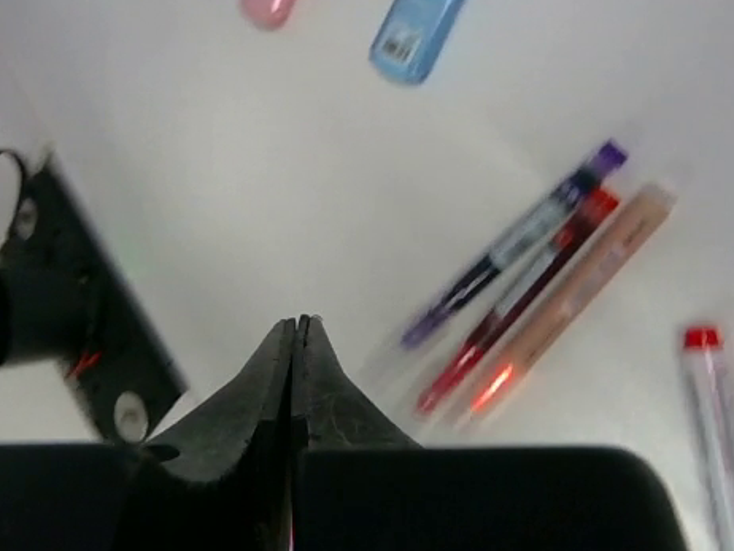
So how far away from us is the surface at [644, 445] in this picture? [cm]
22 cm

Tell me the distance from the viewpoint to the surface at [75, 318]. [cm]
36 cm

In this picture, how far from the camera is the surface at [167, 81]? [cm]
35 cm

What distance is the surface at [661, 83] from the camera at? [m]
0.21 m

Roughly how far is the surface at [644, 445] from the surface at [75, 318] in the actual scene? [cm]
31 cm

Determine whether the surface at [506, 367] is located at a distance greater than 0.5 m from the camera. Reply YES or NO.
NO

